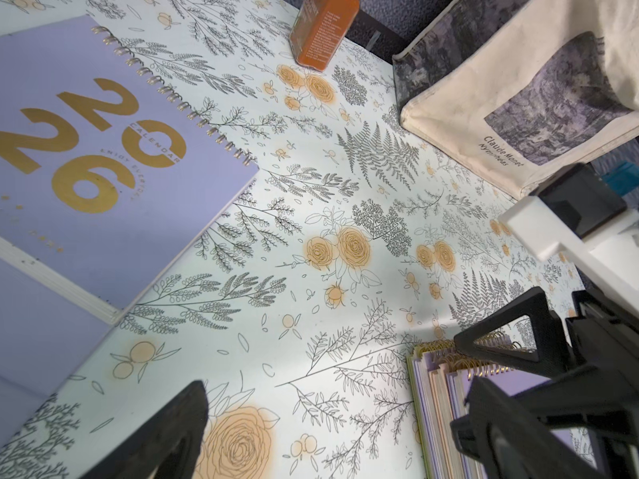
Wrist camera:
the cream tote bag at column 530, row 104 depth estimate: 35.2 cm.
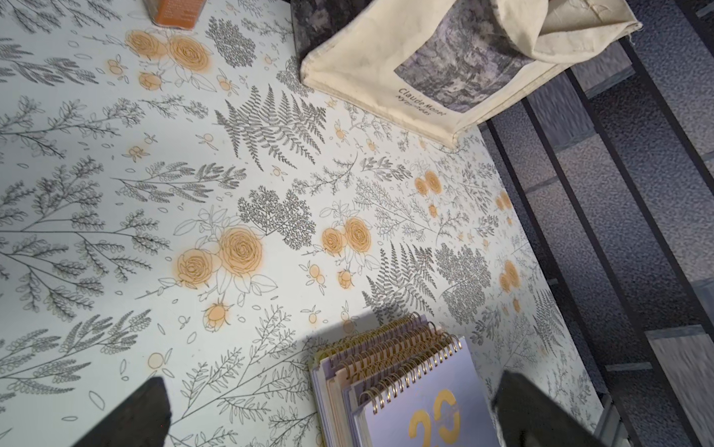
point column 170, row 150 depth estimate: 27.3 cm.
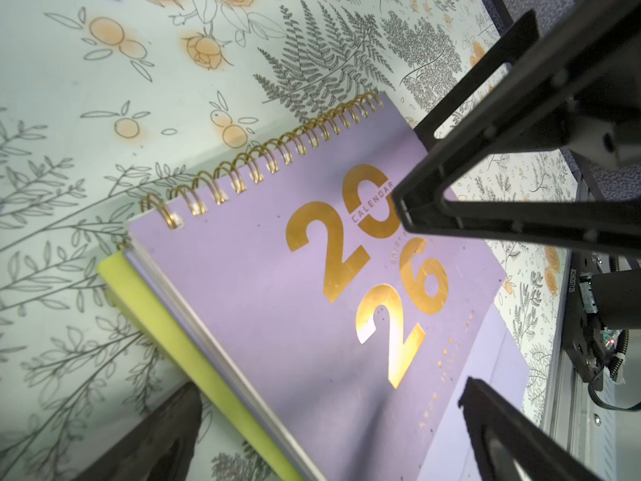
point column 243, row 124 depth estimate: 14.0 cm.
